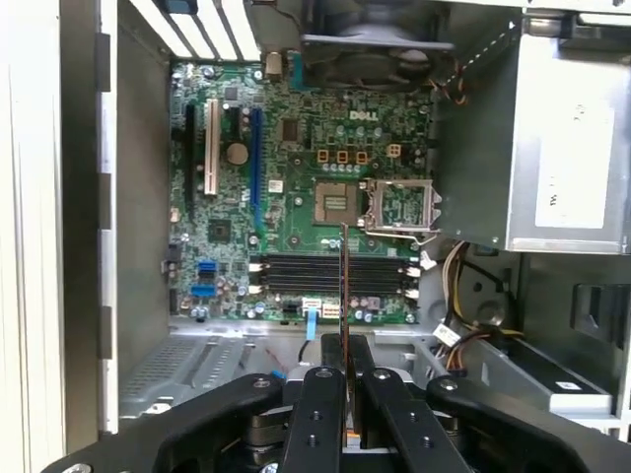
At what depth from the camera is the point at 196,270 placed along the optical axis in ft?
1.241

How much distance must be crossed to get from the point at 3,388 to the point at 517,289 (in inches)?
21.24

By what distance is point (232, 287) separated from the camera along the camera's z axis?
380 millimetres

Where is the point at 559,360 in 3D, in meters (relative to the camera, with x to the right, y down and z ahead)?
(0.199, 0.097, 0.315)

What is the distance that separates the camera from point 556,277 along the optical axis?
33.0 cm

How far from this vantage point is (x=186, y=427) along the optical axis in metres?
0.088

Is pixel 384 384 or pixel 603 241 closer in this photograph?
pixel 384 384

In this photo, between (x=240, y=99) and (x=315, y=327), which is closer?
(x=240, y=99)

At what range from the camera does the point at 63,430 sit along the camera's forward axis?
8.93 inches

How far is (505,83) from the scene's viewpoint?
24.5 cm

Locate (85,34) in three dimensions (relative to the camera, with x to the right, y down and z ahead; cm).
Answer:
(-12.4, -11.1, 20.7)

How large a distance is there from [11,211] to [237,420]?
40.3cm

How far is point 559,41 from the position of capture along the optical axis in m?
0.228

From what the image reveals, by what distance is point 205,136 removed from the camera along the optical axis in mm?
364

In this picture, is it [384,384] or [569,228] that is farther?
[569,228]

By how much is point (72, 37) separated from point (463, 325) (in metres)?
0.381

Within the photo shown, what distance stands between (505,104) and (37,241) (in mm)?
428
